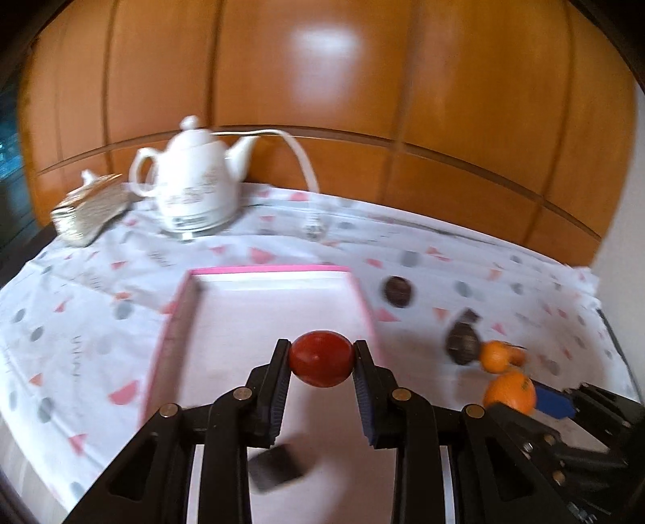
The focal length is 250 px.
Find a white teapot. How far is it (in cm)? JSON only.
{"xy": [198, 175], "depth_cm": 31.4}
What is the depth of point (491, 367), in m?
0.216
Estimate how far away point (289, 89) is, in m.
0.357
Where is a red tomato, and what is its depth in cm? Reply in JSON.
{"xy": [321, 357], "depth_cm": 10.4}
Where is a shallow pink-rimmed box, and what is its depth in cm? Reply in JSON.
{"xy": [225, 326], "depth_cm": 23.5}
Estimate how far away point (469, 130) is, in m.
0.347
